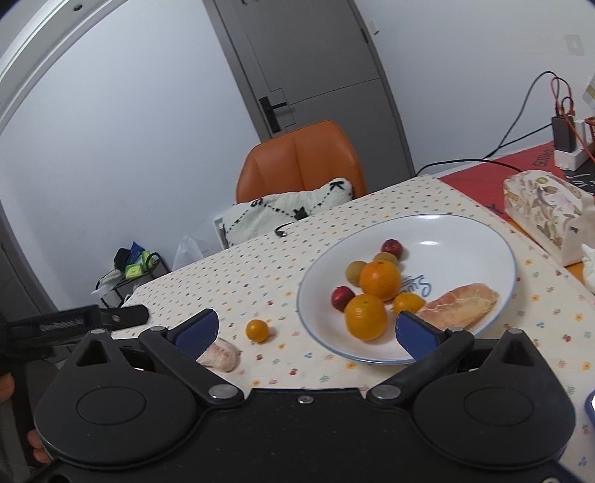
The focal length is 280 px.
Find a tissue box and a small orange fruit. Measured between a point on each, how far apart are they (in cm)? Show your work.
Tissue box: at (536, 213), depth ≈ 22.5 cm
Small orange fruit: at (364, 311), depth ≈ 21.4 cm
Difference across the image ≈ 22.3 cm
Depth difference = 22.5 − 21.4 = 1.1 cm
Total distance = √(difference across the image² + depth difference²) = √(22.3² + 1.1²) = 22.3 cm
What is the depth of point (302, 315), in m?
0.238
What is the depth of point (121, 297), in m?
1.919
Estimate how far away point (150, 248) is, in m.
1.852
